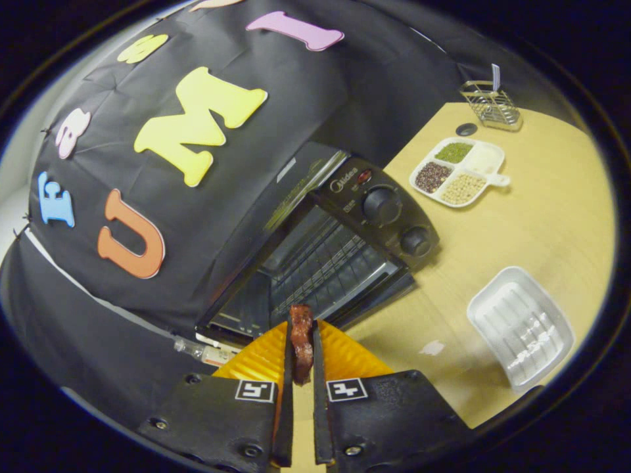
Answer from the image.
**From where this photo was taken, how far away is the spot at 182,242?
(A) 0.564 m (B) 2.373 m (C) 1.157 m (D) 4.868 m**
(A)

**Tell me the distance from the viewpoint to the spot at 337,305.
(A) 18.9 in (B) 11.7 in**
(B)

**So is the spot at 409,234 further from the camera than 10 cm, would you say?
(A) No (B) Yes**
(B)

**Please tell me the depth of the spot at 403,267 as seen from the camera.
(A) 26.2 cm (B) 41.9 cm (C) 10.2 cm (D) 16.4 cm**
(A)

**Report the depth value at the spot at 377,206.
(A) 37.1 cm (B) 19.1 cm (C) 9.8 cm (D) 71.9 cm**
(B)

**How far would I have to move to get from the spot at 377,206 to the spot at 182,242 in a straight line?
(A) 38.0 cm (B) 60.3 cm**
(B)

